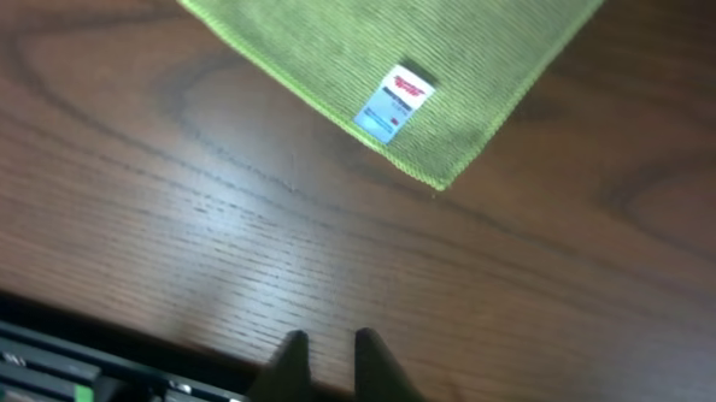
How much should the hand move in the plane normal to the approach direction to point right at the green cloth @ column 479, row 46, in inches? It's 2.8 inches to the right and 2.7 inches up.
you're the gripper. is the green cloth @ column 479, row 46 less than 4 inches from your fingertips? No.
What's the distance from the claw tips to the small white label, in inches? 5.5 inches in a straight line.
